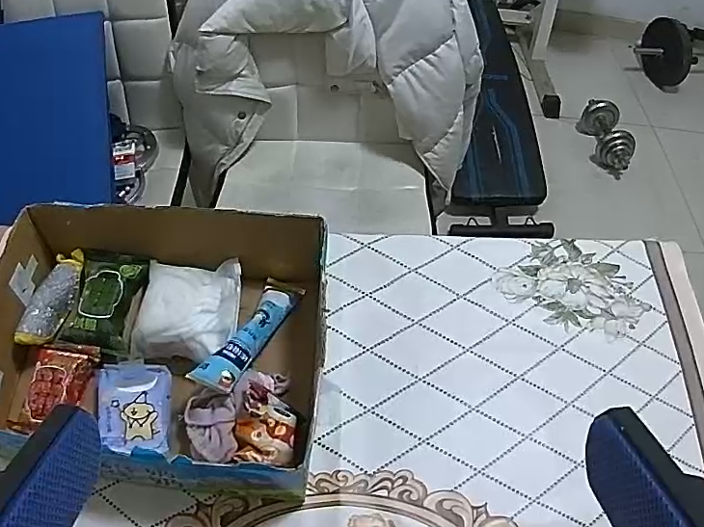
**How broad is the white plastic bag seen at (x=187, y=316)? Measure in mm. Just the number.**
98

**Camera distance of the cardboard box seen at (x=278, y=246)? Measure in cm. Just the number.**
61.2

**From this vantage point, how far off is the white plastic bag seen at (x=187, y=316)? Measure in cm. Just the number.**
56.4

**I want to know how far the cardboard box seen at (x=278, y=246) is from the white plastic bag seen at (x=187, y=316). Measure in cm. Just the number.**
11.9

